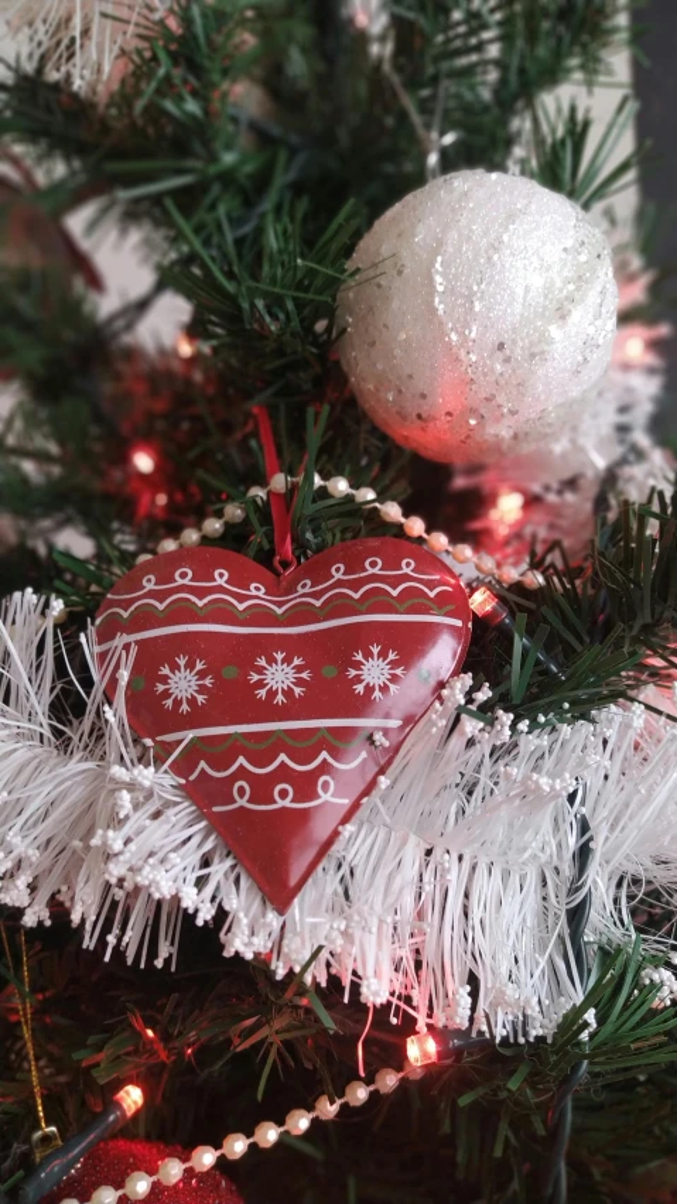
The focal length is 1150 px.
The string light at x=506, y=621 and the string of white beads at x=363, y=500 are 5.3 centimetres apart.
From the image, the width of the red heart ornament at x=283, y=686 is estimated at 7.9 centimetres.
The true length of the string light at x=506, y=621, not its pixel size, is 2.9 centimetres.
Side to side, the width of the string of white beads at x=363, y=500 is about 0.4 centimetres.
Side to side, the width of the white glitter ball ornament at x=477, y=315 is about 7.3 centimetres.
